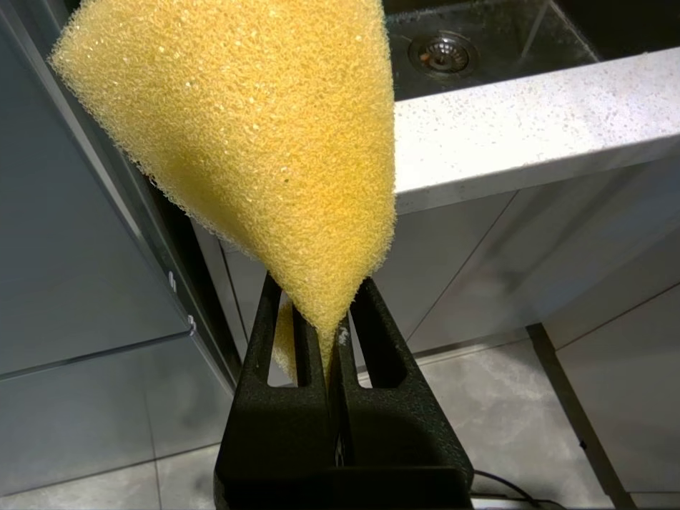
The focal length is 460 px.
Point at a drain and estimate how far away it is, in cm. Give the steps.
Pixel: (442, 54)
Edge pixels: (409, 55), (478, 55)
Apparent size = 478 − 409 = 69 px
Physical size ≈ 11.4 cm
Distance from the camera = focal length × physical size ÷ apparent size = 460 × 11.4 ÷ 69 = 76.0 cm
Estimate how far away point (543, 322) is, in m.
1.058
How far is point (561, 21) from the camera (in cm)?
77.7
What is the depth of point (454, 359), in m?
1.168
